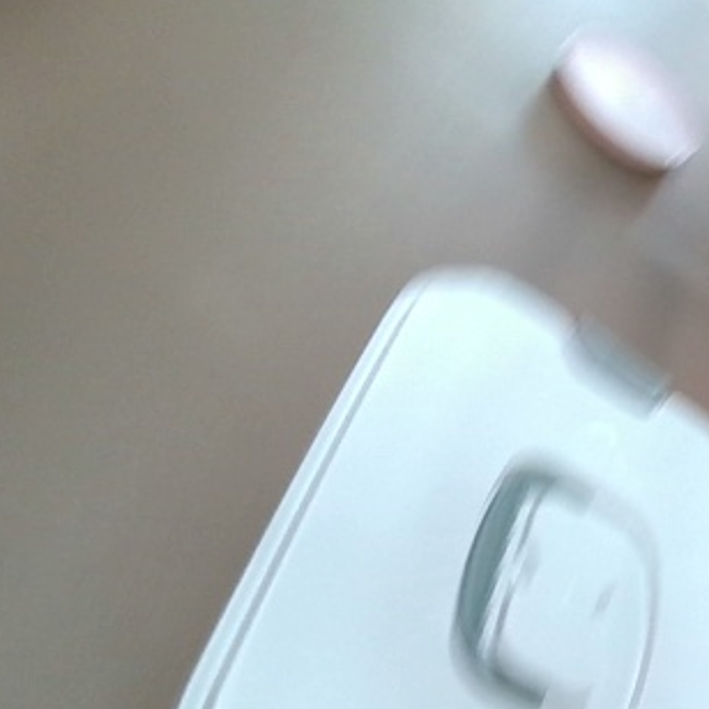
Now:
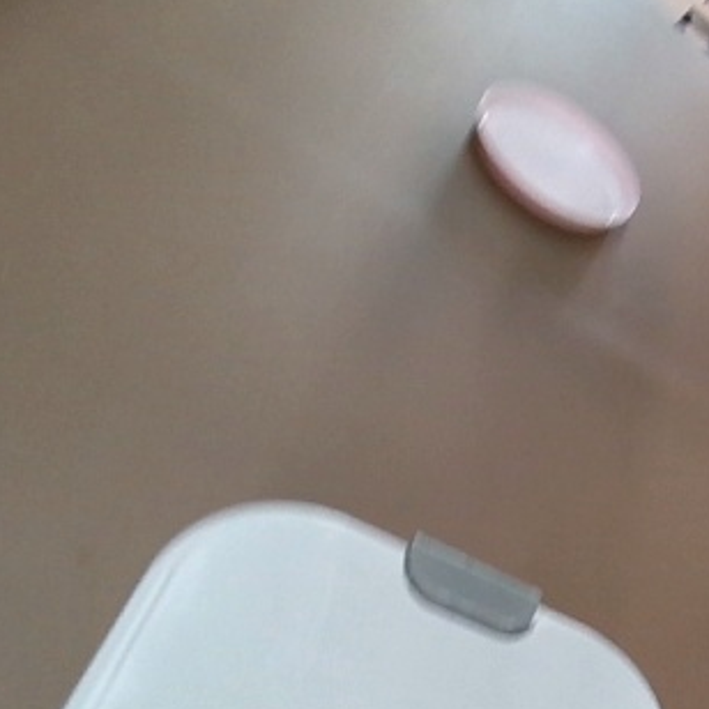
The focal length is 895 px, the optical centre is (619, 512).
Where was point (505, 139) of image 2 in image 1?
[587, 77]
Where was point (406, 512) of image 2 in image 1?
hidden
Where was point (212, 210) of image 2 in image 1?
[350, 100]
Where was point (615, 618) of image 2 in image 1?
hidden
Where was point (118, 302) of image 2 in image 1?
[281, 160]
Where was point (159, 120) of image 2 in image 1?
[304, 20]
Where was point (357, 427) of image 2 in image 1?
hidden
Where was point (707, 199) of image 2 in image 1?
out of view
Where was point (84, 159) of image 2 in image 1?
[248, 42]
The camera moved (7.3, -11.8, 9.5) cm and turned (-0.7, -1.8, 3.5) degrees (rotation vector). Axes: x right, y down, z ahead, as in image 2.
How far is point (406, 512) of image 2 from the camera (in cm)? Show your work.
Match in image 1: hidden, so can't triangulate
Estimated depth ≈ 59.9 cm
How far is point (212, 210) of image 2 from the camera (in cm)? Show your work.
Match in image 1: (350, 100)
Lens distortion: small
Corrected for the turn = (350, 100) rotated by (0.7, 1.8, -3.5) degrees = (354, 107)
Shift in x = 354 - 212 = 142 px
Pixels from centre = 354 - 619 = -265 px
Depth = (focal length * move right - pixels from centre * move ahead) / shift = (895 * 7.3 - (-265) * 9.5) / 142 = (6533.5 - (-2517.5)) / 142 = 9051 / 142 = 63.7 cm
